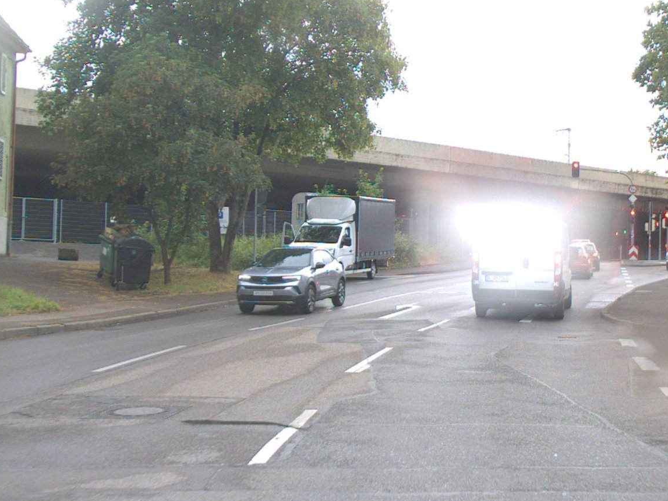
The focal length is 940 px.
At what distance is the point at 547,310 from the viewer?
2093 cm

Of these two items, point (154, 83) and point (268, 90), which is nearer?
point (154, 83)

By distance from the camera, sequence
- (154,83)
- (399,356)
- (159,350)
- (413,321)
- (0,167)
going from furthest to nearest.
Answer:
(0,167) → (154,83) → (413,321) → (159,350) → (399,356)

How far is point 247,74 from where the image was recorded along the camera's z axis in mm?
30542

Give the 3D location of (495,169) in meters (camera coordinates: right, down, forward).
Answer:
(11.38, -5.48, 65.80)

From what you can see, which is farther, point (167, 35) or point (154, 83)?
point (167, 35)

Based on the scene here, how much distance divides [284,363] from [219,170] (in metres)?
13.7

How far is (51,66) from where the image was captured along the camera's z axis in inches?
1250

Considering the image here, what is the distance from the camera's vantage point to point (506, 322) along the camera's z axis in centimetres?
2021

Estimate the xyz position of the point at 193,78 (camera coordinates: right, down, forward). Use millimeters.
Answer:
(-4001, -4714, 27614)

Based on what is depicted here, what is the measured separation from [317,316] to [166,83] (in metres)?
8.65

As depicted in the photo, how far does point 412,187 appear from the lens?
6517 centimetres

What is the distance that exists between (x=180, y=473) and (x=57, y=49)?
2739 centimetres

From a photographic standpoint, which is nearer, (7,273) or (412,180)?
(7,273)

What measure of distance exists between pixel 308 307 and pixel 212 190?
13.3ft

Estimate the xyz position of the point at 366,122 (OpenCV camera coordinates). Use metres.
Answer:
(1.15, -4.32, 33.20)

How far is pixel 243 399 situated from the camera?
9.91 meters

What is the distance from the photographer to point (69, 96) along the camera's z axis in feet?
101

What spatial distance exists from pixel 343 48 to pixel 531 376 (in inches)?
850

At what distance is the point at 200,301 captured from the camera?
25.3 metres

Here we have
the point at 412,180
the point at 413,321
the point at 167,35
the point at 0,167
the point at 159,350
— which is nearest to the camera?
the point at 159,350

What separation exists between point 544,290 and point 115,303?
10.4 meters

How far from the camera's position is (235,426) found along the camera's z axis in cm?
836
